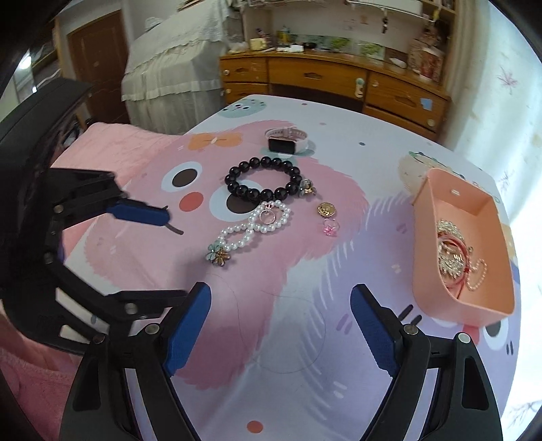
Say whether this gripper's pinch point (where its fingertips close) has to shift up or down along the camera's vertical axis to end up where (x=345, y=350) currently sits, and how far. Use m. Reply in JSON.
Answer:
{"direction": "down", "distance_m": 0.064}

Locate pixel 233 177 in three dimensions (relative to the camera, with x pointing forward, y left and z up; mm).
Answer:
(263, 57, 70)

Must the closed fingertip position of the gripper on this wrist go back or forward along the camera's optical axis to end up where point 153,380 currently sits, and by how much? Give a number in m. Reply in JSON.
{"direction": "back", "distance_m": 0.085}

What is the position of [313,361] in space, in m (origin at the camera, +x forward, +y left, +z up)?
(0.147, -0.031, -0.108)

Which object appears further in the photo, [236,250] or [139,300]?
[236,250]

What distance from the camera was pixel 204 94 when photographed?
1.095 meters

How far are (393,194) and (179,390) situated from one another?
334mm

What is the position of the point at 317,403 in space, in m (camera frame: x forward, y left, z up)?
(0.124, -0.033, -0.140)

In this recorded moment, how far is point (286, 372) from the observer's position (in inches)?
5.62

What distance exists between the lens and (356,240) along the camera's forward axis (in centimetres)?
21.2

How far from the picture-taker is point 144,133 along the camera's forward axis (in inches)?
28.60

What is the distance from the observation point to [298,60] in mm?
735

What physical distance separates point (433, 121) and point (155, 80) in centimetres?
181.6

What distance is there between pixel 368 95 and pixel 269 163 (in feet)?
2.513

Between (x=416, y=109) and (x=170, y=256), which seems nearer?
(x=170, y=256)

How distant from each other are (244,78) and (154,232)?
1137mm

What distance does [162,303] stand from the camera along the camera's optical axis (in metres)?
0.118

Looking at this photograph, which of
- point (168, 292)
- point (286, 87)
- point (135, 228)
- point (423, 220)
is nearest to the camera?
point (168, 292)

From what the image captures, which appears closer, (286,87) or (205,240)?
(205,240)

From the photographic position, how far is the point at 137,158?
1.974 ft

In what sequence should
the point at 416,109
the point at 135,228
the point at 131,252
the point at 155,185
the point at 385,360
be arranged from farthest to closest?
the point at 416,109, the point at 155,185, the point at 135,228, the point at 131,252, the point at 385,360

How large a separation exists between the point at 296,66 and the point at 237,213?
940mm

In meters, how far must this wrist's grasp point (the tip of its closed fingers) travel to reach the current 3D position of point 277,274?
0.066

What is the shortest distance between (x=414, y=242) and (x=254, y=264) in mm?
183

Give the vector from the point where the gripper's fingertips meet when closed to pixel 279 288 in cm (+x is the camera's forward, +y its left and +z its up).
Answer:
(5.8, -0.1, -1.6)

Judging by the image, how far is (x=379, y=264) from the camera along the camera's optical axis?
19.4cm

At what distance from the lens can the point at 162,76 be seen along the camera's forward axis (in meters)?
1.053
